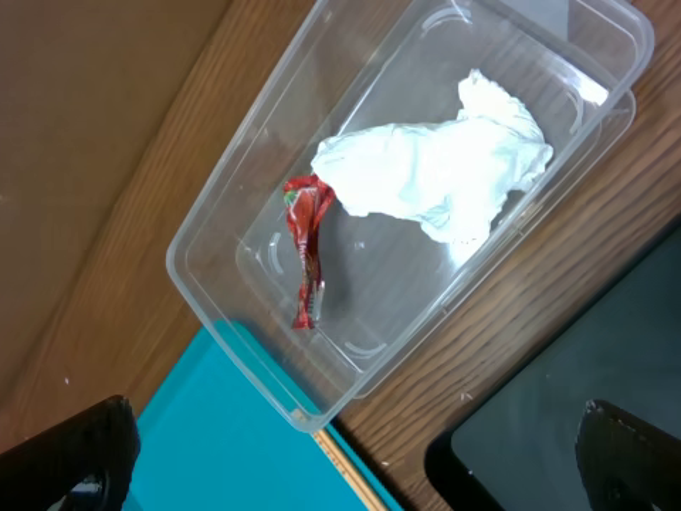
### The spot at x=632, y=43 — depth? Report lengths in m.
0.240 meters

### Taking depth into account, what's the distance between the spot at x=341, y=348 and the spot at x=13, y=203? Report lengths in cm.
36.0 centimeters

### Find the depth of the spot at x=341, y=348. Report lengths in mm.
417 millimeters

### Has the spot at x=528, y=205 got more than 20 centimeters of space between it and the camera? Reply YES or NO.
YES

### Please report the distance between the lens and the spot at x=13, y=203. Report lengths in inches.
18.5 inches

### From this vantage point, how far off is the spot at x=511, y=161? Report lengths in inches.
11.9 inches

